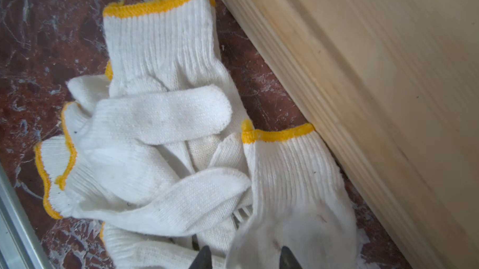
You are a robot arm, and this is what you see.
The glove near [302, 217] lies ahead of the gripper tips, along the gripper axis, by 2.6 centimetres.
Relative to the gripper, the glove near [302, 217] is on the right.
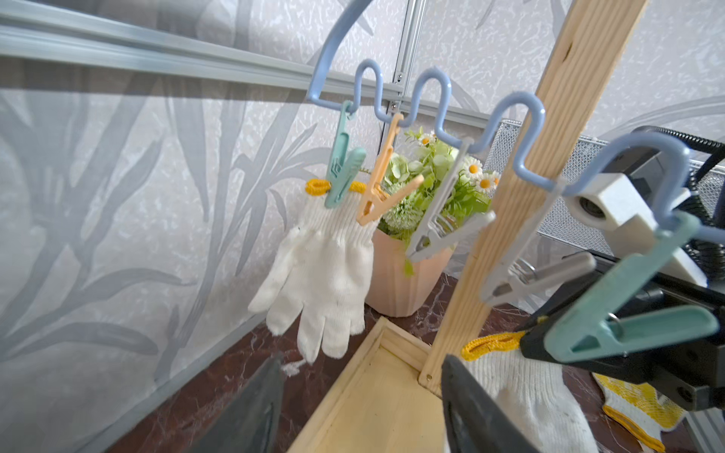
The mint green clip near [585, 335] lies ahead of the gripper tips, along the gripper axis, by 6.0 centimetres.
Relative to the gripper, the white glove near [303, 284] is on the left.
